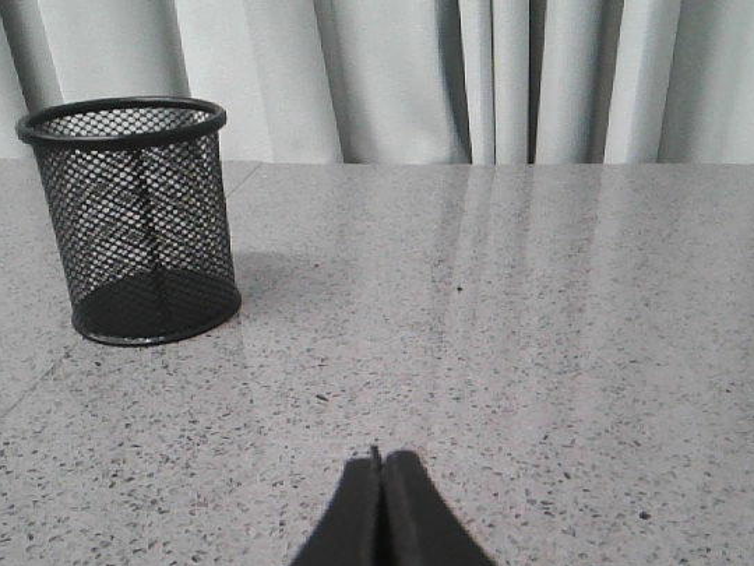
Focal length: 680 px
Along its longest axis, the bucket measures 128mm.
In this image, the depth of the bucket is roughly 299mm.
